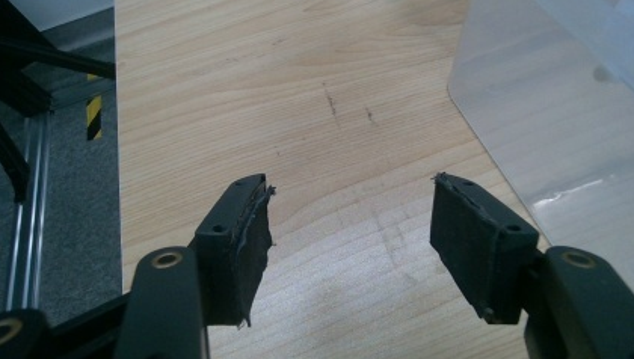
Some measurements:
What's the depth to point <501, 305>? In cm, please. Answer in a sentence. From the viewpoint of this photo, point <501, 305> is 7.6 centimetres away.
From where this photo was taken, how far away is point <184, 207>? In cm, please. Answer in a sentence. Measured from the camera, point <184, 207> is 19.8 centimetres away.
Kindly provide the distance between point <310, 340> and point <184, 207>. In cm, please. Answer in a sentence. A straight line from point <310, 340> to point <184, 207> would be 10.6 centimetres long.
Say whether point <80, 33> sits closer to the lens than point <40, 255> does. no
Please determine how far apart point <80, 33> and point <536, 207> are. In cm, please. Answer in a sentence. Taking depth into account, point <80, 33> and point <536, 207> are 155.8 centimetres apart.
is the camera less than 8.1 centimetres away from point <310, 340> no
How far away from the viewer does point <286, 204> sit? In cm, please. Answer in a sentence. The estimated depth of point <286, 204> from the camera is 19.1 centimetres.
